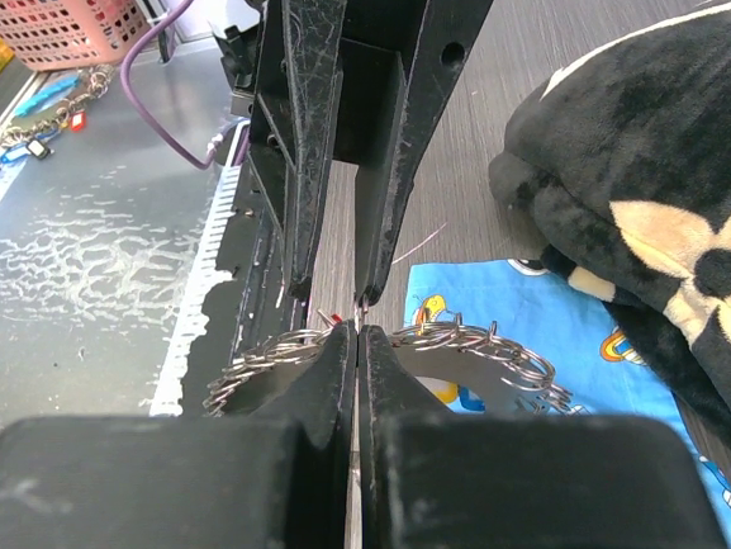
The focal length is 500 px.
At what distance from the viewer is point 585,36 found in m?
0.590

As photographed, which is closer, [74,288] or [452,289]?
[452,289]

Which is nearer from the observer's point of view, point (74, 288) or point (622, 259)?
point (622, 259)

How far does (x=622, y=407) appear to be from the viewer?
335 mm

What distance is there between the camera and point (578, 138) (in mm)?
323

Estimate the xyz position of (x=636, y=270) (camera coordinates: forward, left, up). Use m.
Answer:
(0.297, -0.163, 0.002)

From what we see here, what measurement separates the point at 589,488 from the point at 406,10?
167 millimetres

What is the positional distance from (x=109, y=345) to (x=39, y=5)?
1.986 feet

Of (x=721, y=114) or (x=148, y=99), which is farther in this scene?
(x=148, y=99)

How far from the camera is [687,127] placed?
0.259 m

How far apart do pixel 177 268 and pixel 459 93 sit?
0.373 metres

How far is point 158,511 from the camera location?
31 mm

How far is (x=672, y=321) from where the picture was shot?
295 mm

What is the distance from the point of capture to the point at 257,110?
0.189 meters

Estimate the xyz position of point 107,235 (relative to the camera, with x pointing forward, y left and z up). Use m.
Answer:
(0.572, 0.298, 0.045)

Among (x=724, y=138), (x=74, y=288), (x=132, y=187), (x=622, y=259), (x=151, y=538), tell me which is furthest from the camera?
(x=132, y=187)

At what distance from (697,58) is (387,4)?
202 mm

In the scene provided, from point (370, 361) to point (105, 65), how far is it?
2.977 ft

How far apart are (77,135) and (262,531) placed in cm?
83.4

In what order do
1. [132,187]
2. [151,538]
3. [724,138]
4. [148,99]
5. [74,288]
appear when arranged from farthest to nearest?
1. [148,99]
2. [132,187]
3. [74,288]
4. [724,138]
5. [151,538]

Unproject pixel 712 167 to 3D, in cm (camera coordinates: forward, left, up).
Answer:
(24.8, -17.5, 5.4)

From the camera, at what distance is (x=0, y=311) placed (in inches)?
21.14

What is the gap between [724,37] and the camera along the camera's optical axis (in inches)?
10.27
